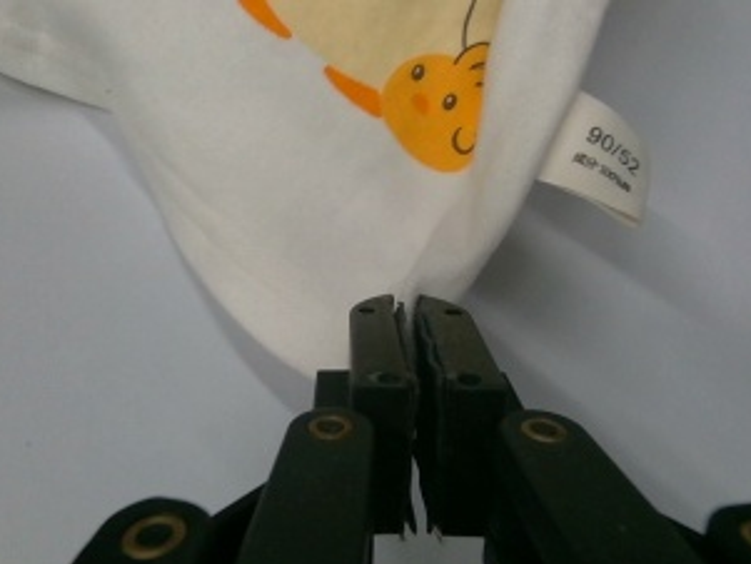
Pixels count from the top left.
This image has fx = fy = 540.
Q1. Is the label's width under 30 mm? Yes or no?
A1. yes

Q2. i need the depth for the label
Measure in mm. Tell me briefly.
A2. 102 mm.

